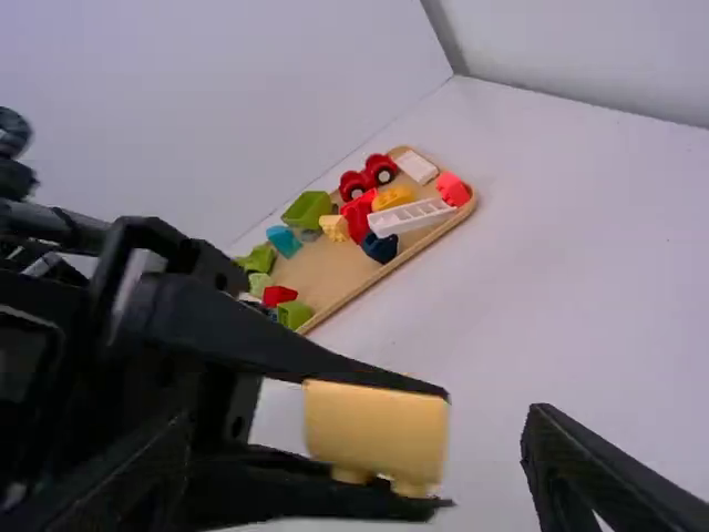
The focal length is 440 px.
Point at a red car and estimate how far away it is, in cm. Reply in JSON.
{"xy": [380, 171], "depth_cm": 65.0}
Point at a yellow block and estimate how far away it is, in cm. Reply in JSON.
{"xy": [368, 431], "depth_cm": 9.8}
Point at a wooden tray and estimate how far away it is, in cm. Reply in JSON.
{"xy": [328, 272], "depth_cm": 58.0}
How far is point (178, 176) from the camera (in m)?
0.77
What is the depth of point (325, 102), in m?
0.78
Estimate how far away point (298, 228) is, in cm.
66.7
